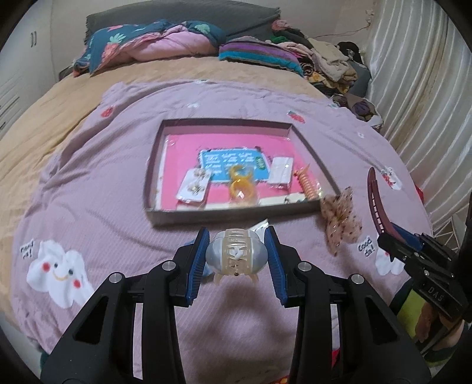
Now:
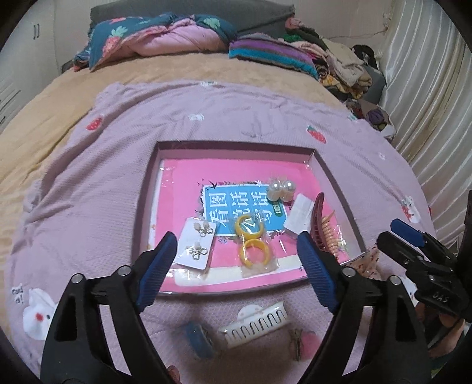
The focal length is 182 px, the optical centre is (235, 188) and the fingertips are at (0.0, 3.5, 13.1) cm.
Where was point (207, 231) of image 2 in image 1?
[204, 176]
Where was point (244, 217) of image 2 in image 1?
[235, 167]
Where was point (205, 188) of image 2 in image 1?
[201, 152]
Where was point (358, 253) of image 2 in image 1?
[333, 195]
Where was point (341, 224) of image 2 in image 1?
[318, 178]
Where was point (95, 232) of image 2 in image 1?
[110, 187]
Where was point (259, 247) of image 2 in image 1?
[247, 188]
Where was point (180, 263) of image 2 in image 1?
[183, 197]
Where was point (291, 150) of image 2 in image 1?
[272, 125]
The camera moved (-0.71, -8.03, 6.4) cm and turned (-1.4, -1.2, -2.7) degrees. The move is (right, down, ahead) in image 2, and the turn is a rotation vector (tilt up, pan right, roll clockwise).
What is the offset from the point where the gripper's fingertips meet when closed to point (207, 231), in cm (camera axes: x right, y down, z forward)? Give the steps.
Match in image 1: (204, 176)
Lens distortion: small
Without the rotation = (204, 176) rotated by (1.4, 1.2, 2.7) degrees = (209, 170)
Disparity in y = 170 - 231 = -61 px
Pixels from centre = 170 - 188 = -18 px
Depth = (focal length × move down - pixels from centre × move ahead) / disparity = (182 × (-8.03) - (-18) × 6.4) / (-61) = (-1461.46 - (-115.2)) / (-61) = -1346.26 / (-61) = 22.1 cm
Right of the camera ≈ -3.4 cm
Down from the camera ≈ 5.4 cm
Offset = (right, down, depth) - fingertips = (-3.4, 5.4, 22.1) - (0.0, 3.5, 13.1) = (-3.4, 1.9, 9.0) cm
Would the fingertips close on that exact spot? no
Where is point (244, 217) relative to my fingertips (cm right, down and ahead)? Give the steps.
Match in image 1: (235, 167)
Lens distortion: small
Without the rotation = (235, 167) rotated by (1.4, 1.2, 2.7) degrees = (240, 163)
Disparity in y = 163 - 217 = -54 px
Pixels from centre = 163 - 188 = -25 px
Depth = (focal length × move down - pixels from centre × move ahead) / disparity = (182 × (-8.03) - (-25) × 6.4) / (-54) = (-1461.46 - (-160)) / (-54) = -1301.46 / (-54) = 24.1 cm
Right of the camera = (x - centre x) × depth / focal length = (244 - 235) × 24.1 / 182 = 1.2 cm
Down from the camera = (y - centre y) × depth / focal length = (217 - 188) × 24.1 / 182 = 3.8 cm
Offset = (right, down, depth) - fingertips = (1.2, 3.8, 24.1) - (0.0, 3.5, 13.1) = (1.2, 0.3, 11.0) cm
Would the fingertips close on that exact spot? no
